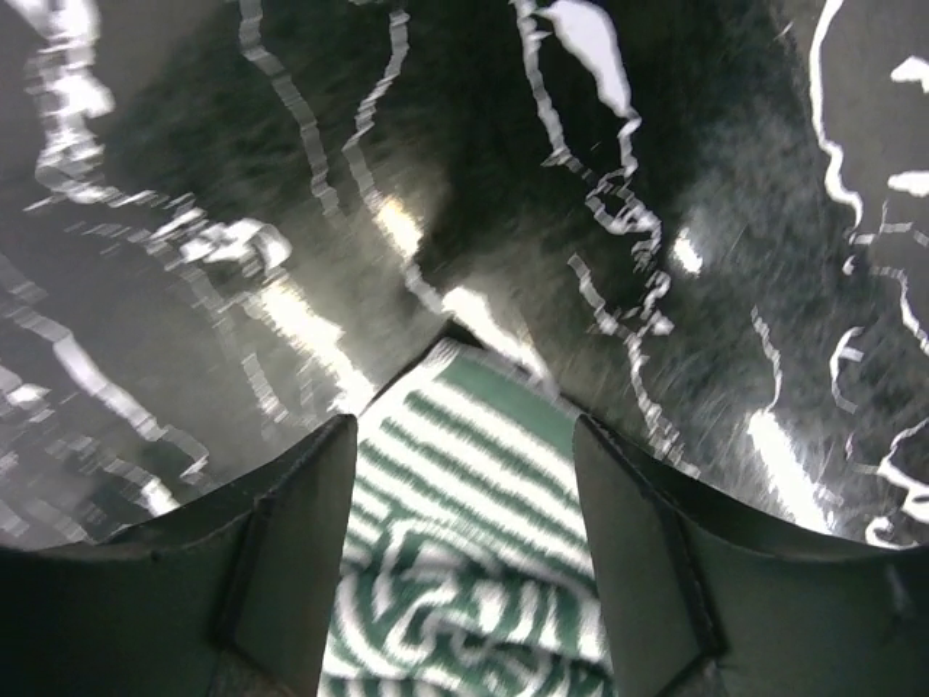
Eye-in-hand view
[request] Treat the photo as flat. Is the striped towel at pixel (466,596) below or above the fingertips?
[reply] In the photo, the striped towel at pixel (466,596) is below the fingertips.
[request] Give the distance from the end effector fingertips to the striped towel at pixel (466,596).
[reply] I estimate 9.9 centimeters.
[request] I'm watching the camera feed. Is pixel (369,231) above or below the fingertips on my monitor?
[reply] Pixel (369,231) appears above the fingertips in the image.
